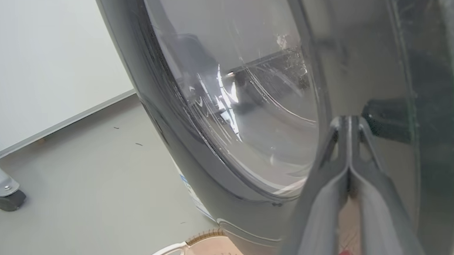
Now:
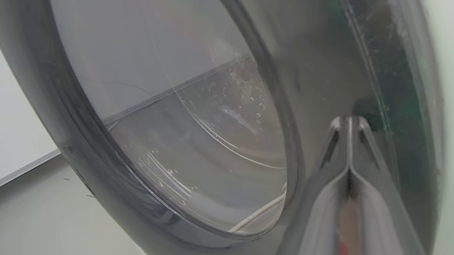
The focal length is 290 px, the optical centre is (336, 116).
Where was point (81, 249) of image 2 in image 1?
[134, 190]
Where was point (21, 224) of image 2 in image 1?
[79, 166]
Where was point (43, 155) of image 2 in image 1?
[97, 106]
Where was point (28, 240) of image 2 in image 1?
[86, 179]
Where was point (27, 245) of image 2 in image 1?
[85, 184]
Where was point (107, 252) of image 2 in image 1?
[157, 193]
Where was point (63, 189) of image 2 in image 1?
[115, 138]
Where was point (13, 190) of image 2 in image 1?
[70, 136]
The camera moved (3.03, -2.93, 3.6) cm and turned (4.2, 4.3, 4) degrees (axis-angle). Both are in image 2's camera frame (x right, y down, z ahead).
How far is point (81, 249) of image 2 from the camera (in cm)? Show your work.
Match in image 1: (134, 190)
Lens distortion: too large to triangulate
Depth by eye ≈ 63.5 cm
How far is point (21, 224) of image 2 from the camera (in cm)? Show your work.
Match in image 1: (79, 166)
Lens distortion: too large to triangulate
Depth by eye ≈ 70.5 cm
